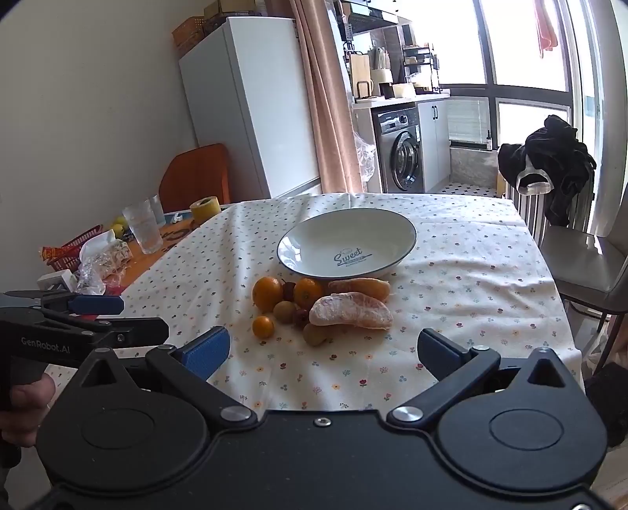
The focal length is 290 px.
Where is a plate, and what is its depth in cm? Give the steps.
Position in the image: (409, 231)
Edges: (276, 250), (416, 236)
Size in the image = sqrt((416 - 276)^2 + (250 - 236)^2) = 141 px
Actual size: about 20.4 cm
Distance = focal length * actual size / size in the image = 290 * 20.4 / 141 = 42.0 cm
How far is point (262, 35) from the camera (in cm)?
97.5
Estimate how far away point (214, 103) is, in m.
1.17
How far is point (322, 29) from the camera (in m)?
1.12
